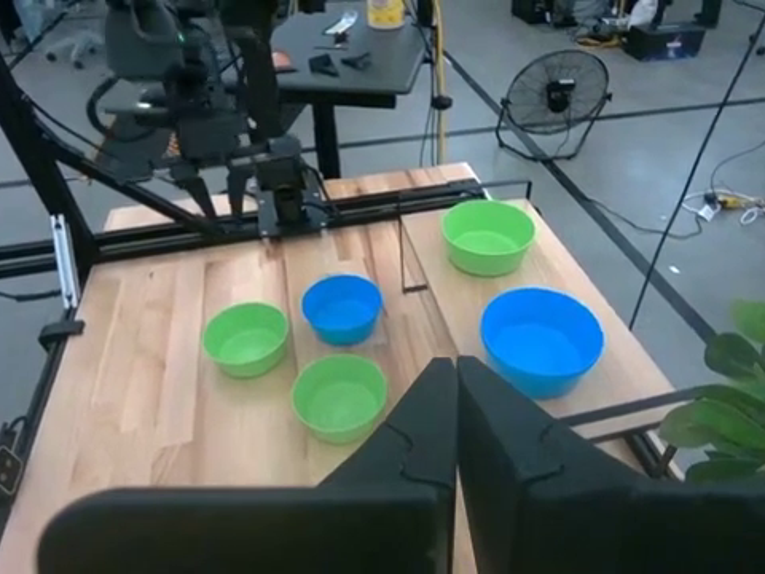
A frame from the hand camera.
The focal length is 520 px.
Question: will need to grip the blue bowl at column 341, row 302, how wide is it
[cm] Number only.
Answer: 11.6

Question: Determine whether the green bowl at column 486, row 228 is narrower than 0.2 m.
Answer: Yes

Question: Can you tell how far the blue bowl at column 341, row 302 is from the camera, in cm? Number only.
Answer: 82.2

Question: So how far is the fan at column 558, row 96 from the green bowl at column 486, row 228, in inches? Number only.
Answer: 96.2

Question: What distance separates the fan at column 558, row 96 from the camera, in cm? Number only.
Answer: 281.9

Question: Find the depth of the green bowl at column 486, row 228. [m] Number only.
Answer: 0.698

